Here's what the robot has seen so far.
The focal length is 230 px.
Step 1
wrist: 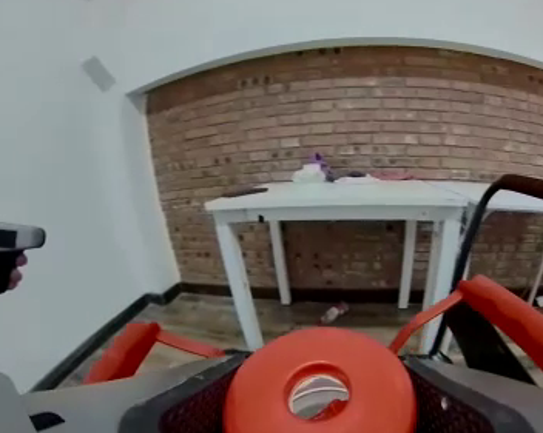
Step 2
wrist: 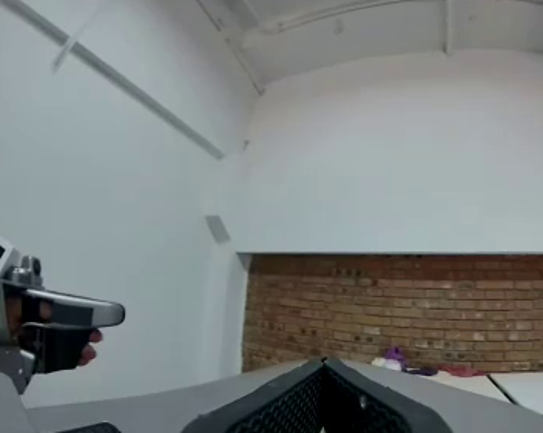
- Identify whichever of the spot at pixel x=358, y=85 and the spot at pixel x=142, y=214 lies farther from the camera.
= spot at pixel x=358, y=85
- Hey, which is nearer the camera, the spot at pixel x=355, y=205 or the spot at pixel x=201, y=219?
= spot at pixel x=355, y=205
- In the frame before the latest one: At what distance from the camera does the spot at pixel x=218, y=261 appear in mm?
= 1570
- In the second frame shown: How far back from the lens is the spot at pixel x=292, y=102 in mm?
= 1939
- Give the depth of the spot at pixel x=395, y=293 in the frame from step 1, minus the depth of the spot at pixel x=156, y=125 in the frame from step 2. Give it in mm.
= -222
